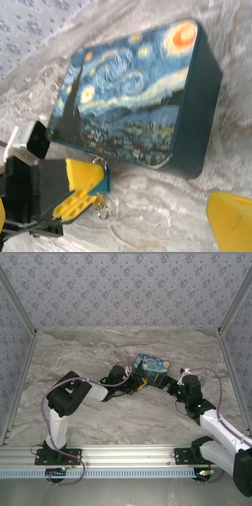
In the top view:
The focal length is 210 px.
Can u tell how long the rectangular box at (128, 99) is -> about 18.1 cm
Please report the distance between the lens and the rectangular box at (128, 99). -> about 18.3 cm
